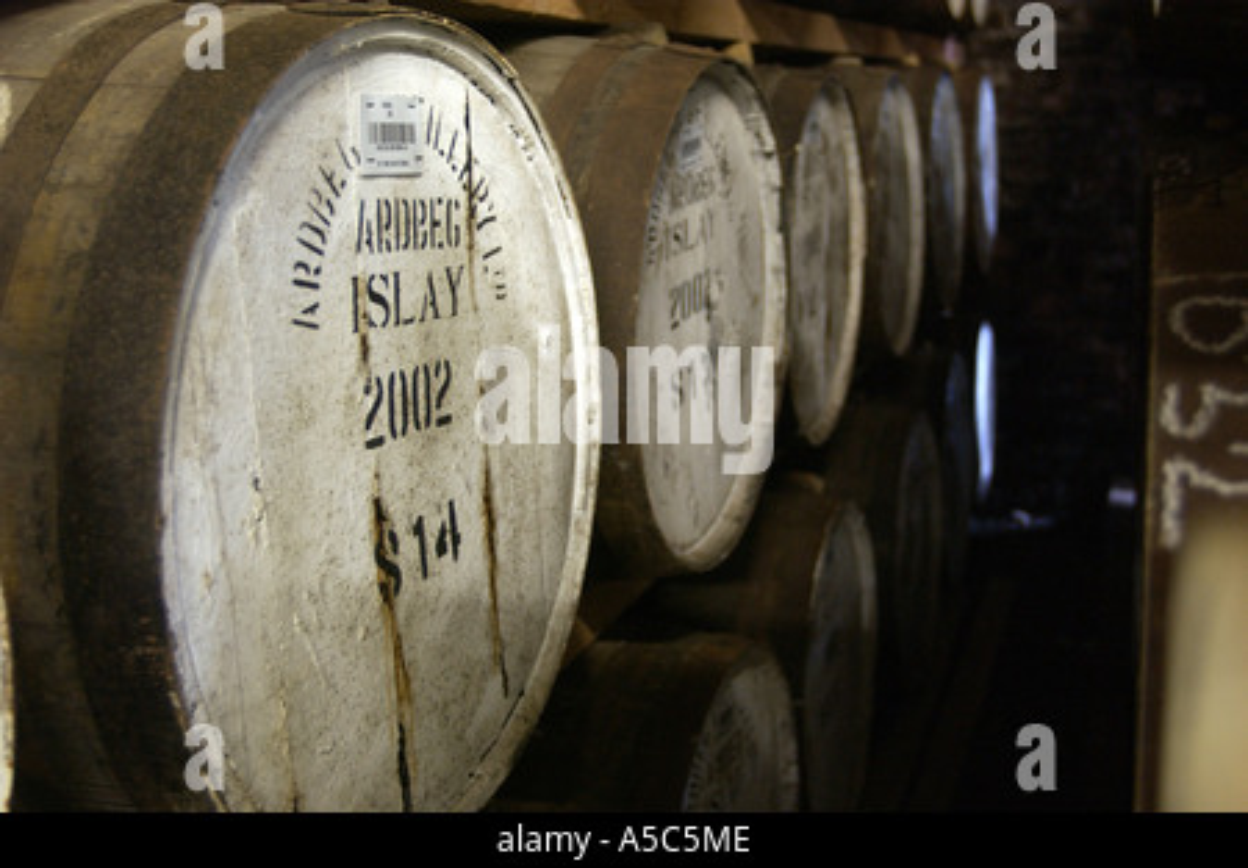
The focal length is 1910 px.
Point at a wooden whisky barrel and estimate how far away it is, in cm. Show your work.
Position in the image: (675, 281)
Edges: (642, 42), (703, 569)
Apparent span = sqrt((703 - 642)**2 + (569 - 42)**2) = 531 px
True span ~ 52.1 cm
Depth = focal length * true span / apparent span = 1910 * 52.1 / 531 = 187.4 cm
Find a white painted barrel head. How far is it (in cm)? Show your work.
Position in the image: (378, 434)
Edges: (350, 805), (406, 18)
Apparent span = sqrt((406 - 350)**2 + (805 - 18)**2) = 789 px
True span ~ 59.8 cm
Depth = focal length * true span / apparent span = 1910 * 59.8 / 789 = 144.8 cm
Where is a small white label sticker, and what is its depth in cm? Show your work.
Position in the image: (389, 134)
Edges: (381, 95), (395, 173)
Apparent span = sqrt((395 - 381)**2 + (173 - 95)**2) = 79 px
True span ~ 6.0 cm
Depth = focal length * true span / apparent span = 1910 * 6.0 / 79 = 145.1 cm
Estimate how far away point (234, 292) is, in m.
1.31
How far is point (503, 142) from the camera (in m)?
1.59
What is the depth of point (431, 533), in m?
1.52
